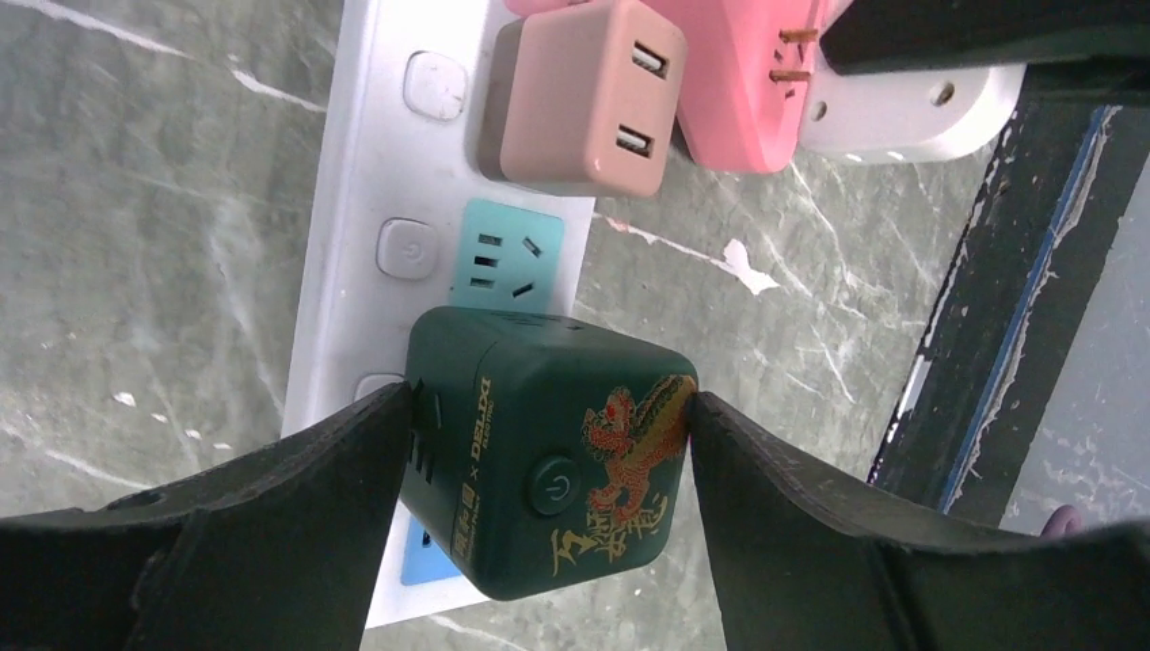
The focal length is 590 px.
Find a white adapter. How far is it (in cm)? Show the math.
Pixel: (924, 115)
Opposite edges: (806, 105), (1008, 118)
Size in pixels = √((1008 - 806)² + (118 - 105)²) = 202 px
Real size ≈ 5.2 cm
Depth = focal length · real size / size in pixels = 590 · 5.2 / 202 = 15.2 cm
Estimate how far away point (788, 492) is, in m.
0.08
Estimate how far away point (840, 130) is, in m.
0.17
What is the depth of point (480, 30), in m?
0.15
